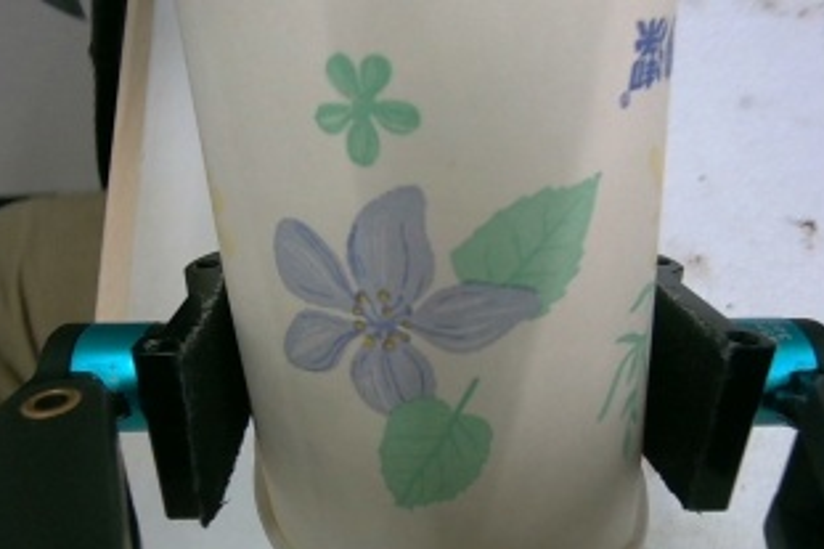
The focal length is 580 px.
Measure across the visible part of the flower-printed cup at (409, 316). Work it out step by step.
Real size ≈ 5.7 cm
Opposite edges: (237, 316), (650, 316)
Size in the image = 650 − 237 = 413 px
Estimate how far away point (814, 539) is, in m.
0.068
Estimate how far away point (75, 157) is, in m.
1.004
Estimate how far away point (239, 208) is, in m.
0.072
